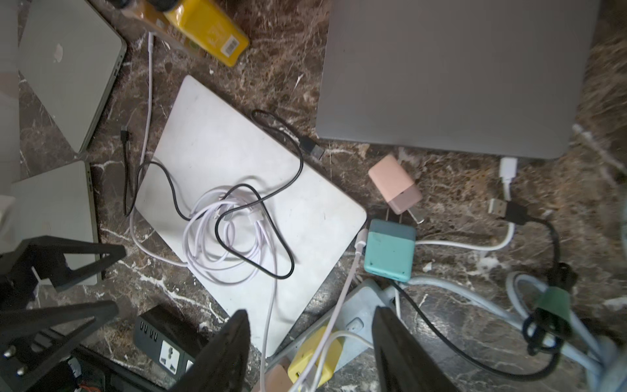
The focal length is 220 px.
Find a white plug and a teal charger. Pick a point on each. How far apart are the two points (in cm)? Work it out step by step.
White plug: at (509, 167), depth ≈ 18.6 cm
Teal charger: at (391, 250), depth ≈ 20.1 cm
Offset across the image ≈ 11.8 cm
Depth offset = 20.1 − 18.6 = 1.5 cm
Straight-line distance = √(offset across the image² + depth offset²) = √(11.8² + 1.5²) = 11.9 cm
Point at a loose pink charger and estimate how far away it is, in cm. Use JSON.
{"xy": [394, 183], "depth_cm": 19.1}
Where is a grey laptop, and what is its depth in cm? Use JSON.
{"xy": [458, 67], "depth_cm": 19.5}
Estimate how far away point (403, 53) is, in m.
0.210
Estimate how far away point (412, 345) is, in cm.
7.2
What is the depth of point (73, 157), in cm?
42.9
